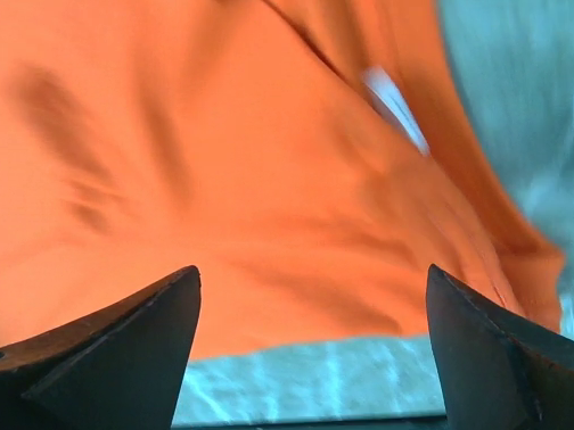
What's the camera depth reading for the orange hem at column 296, row 214?
[A] 22.0 centimetres
[B] 40.6 centimetres
A

how far between point column 400, row 328 and the orange hem at column 296, row 214
[A] 8.0 centimetres
[B] 5.1 centimetres
A

distance camera point column 301, row 377
[A] 48.0 centimetres
[B] 27.4 centimetres
B

What's the z-distance of point column 400, row 328 from the camera?
[A] 36.6 centimetres
[B] 22.6 centimetres
[C] 8.6 centimetres
[D] 13.9 centimetres
B

If you measured straight from point column 115, row 373 to point column 41, row 307 with a ruler, what would you get?
[A] 18.9 centimetres
[B] 11.8 centimetres
[C] 30.1 centimetres
C

